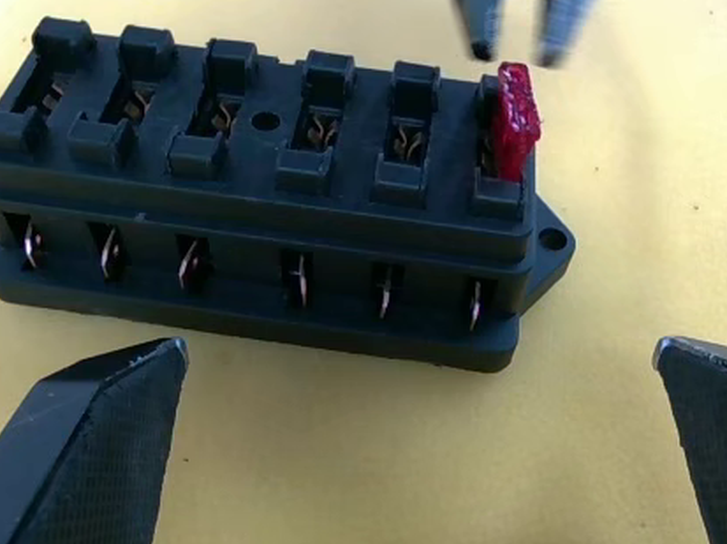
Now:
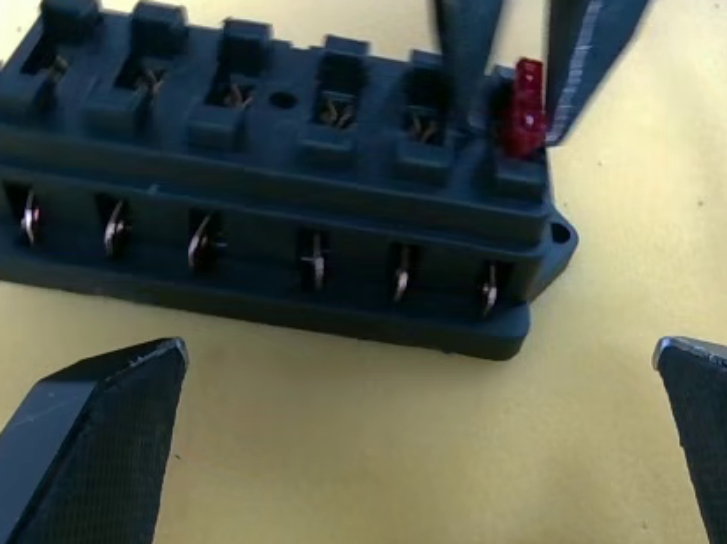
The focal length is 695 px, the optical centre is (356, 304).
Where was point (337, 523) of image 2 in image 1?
[341, 524]
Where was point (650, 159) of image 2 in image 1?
[646, 164]
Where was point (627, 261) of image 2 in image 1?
[624, 265]
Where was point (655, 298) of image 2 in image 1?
[652, 301]
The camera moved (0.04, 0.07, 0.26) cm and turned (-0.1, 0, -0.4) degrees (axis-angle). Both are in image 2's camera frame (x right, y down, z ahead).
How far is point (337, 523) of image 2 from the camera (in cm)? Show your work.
Match in image 1: (341, 524)
Lens distortion: small
With the camera's turn undone = (341, 524) rotated by (0.1, 0, 0.4) degrees = (339, 523)
Parallax in x = 339 - 337 = 2 px, too small to triangulate
Depth ~ 10.6 cm
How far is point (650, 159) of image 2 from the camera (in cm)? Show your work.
Match in image 1: (646, 164)
Lens distortion: small
With the camera's turn undone = (646, 164) rotated by (0.1, 0, 0.4) degrees = (647, 165)
Parallax in y = 165 - 159 = 6 px, too small to triangulate
Depth ~ 15.5 cm
